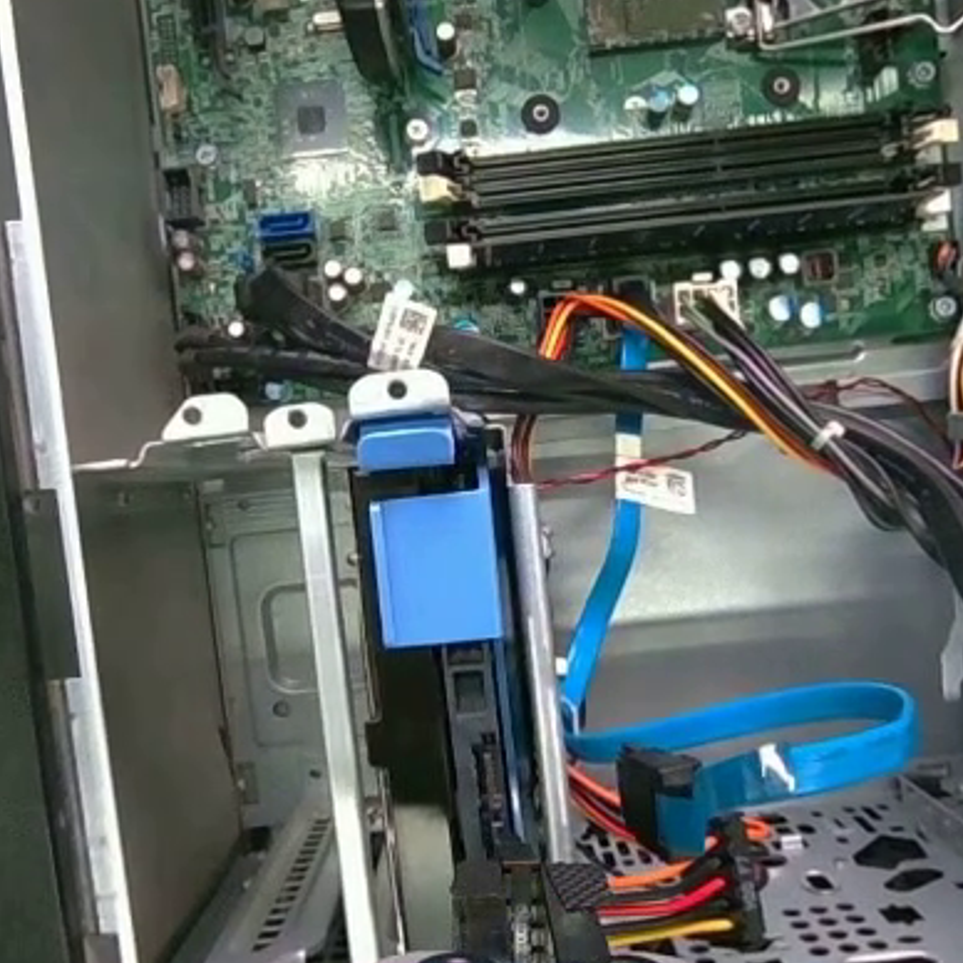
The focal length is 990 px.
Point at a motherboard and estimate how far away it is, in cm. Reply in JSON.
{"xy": [497, 115], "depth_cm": 30.6}
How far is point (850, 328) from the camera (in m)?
0.309
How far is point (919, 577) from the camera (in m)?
0.328
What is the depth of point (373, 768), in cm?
18.2
